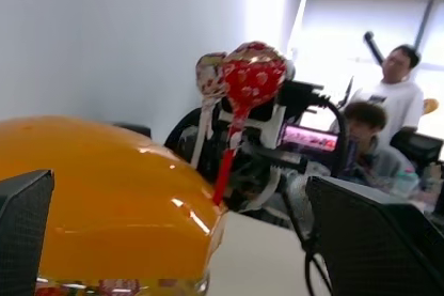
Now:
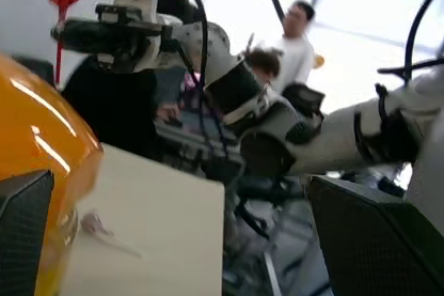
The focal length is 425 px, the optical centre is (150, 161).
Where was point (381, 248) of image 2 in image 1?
on the gripper
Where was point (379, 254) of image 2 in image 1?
on the gripper
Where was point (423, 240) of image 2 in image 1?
on the gripper
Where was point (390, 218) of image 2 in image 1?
on the gripper
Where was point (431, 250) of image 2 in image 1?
on the gripper
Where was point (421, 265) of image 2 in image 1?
on the gripper
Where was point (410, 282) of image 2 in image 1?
on the gripper
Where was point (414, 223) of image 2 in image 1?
on the gripper
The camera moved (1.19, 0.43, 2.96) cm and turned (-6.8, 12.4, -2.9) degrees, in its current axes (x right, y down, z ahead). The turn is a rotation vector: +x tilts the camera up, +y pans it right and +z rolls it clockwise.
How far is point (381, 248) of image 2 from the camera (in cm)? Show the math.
Same point in image 1: it moves with the camera, so can't triangulate
Depth by eye ≈ 7.3 cm
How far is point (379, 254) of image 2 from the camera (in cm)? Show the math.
Same point in image 1: it moves with the camera, so can't triangulate
Depth by eye ≈ 7.4 cm
